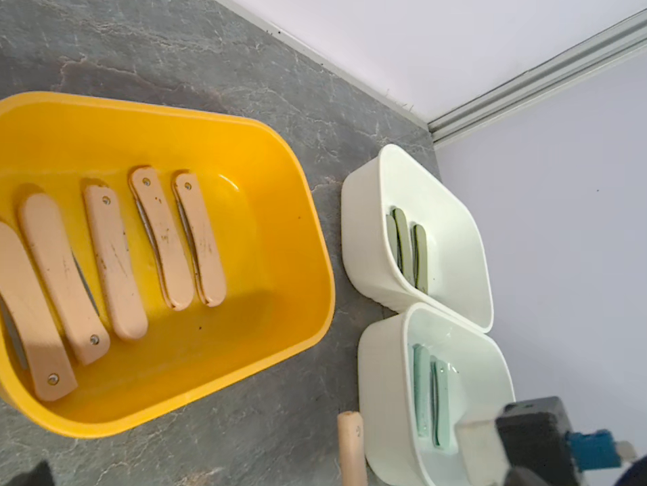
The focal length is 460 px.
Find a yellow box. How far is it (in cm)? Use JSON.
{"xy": [155, 128], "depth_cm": 30.3}
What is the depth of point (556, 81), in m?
0.71
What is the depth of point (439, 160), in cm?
84.3
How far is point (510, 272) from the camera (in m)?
0.73
